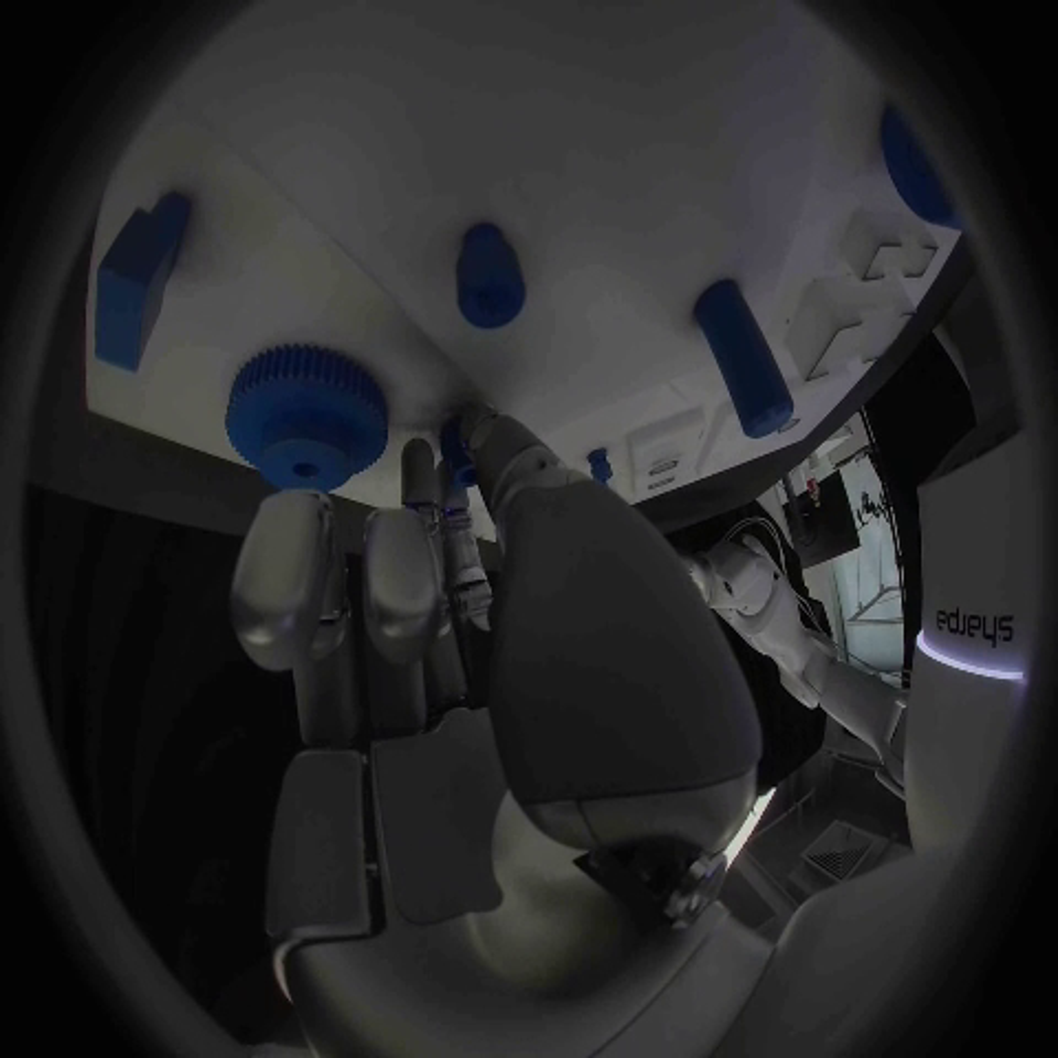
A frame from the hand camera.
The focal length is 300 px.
**which of the blue gear and the blue peg does the camera see from farther away**
blue gear

**how far apart the blue peg and the blue gear
(Unit: centimeters) Digits only.**
7

**What size is the blue peg along its longest edge (centimeters)? Digits only.**
2

